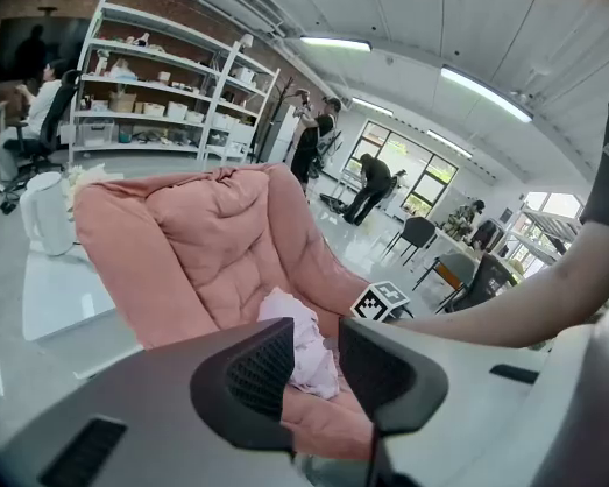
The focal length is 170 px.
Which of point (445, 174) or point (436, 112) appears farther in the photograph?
point (445, 174)

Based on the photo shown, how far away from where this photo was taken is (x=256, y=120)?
325.8cm

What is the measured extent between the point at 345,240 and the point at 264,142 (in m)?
2.15

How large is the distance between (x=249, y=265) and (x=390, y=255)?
2998mm

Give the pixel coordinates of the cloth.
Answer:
(296, 338)

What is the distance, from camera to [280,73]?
315.3 centimetres

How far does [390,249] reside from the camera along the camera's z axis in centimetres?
304.3

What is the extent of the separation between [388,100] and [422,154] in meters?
2.13

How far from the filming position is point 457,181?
414.1 centimetres

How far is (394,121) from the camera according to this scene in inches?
174.22

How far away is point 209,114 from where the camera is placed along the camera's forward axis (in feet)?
7.90

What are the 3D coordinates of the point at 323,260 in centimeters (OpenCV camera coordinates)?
(7.4, 6.8, 70.0)

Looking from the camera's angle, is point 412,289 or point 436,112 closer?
point 412,289

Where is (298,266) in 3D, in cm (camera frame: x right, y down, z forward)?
(-2.4, 9.1, 69.9)

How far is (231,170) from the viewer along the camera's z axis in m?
0.45

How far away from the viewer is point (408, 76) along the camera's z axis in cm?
216.5

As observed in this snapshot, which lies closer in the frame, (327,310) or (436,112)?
(327,310)

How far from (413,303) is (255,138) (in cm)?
466.8
